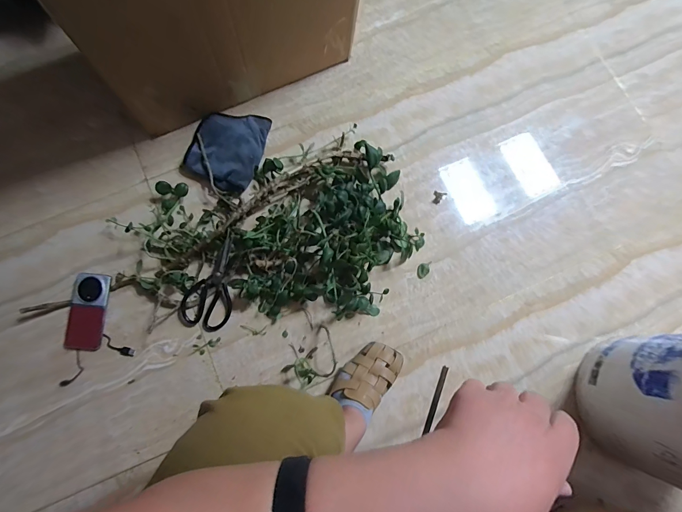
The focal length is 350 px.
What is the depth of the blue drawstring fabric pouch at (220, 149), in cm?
85.6
